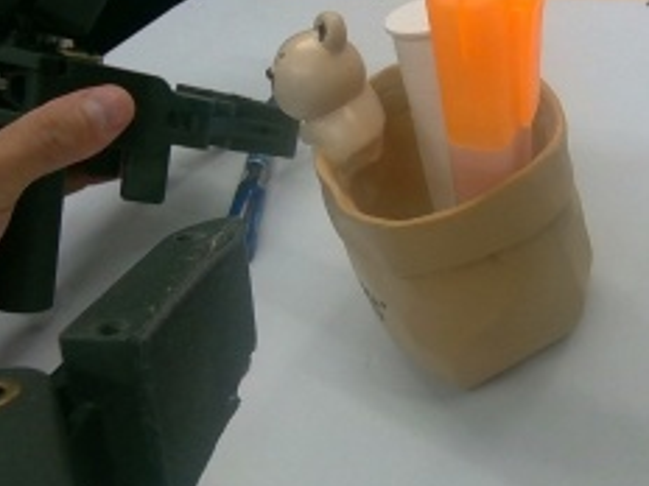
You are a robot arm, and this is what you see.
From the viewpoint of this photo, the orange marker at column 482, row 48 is 11 cm away.
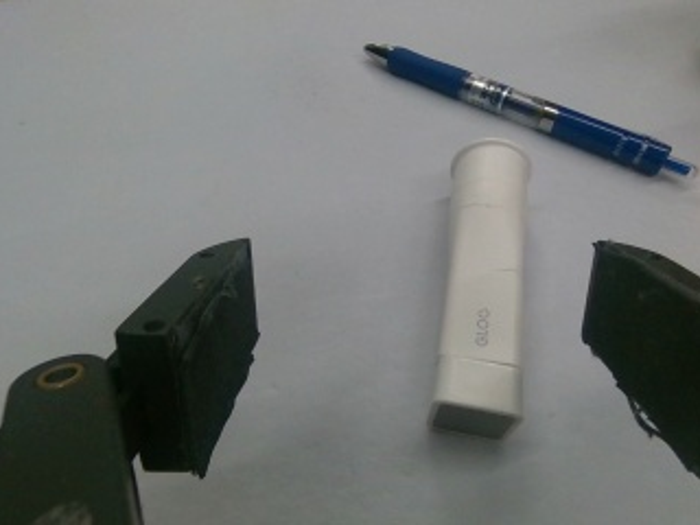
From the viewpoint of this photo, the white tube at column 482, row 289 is 12 cm away.
